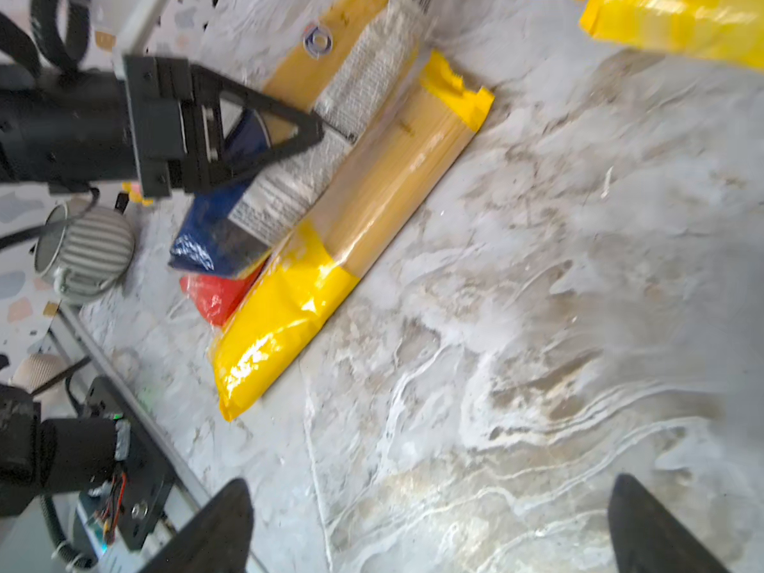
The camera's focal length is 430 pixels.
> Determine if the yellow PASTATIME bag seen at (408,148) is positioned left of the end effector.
yes
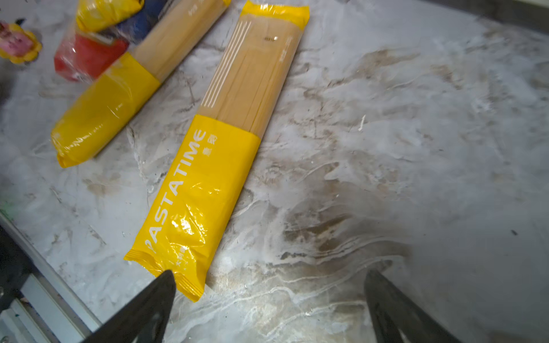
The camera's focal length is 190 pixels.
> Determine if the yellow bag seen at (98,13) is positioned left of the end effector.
yes
